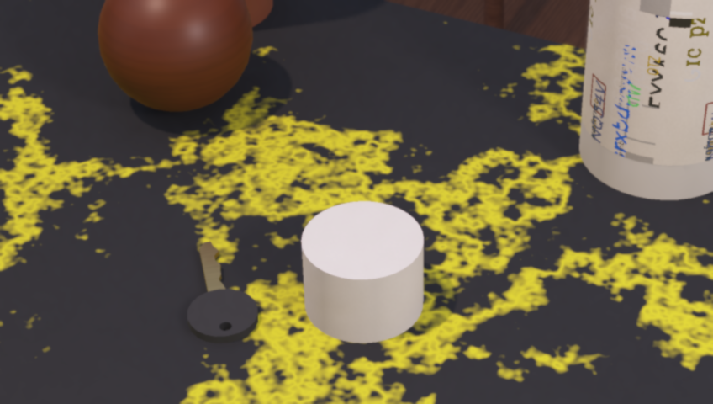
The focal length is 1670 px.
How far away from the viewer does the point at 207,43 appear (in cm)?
59.2

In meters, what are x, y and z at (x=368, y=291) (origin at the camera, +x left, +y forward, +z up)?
(-0.004, 0.513, -0.027)

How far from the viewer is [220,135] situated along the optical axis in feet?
2.015

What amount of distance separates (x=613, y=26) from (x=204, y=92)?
15.0 centimetres

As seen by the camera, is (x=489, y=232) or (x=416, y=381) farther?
(x=489, y=232)

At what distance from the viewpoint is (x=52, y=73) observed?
64.9 cm

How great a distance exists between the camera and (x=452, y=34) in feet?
2.182

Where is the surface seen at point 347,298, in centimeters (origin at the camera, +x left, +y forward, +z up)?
(0.3, 51.5, -3.0)

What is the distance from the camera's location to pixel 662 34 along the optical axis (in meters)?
0.539

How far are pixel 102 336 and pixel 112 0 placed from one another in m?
0.135

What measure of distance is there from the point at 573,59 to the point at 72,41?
0.652 feet

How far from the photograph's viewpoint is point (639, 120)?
1.844 ft

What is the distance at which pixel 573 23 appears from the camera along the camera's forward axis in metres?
2.411

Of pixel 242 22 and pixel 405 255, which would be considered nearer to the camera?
pixel 405 255

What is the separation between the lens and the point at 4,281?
553mm

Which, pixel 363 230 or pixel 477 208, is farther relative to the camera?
pixel 477 208

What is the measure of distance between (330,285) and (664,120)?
131mm
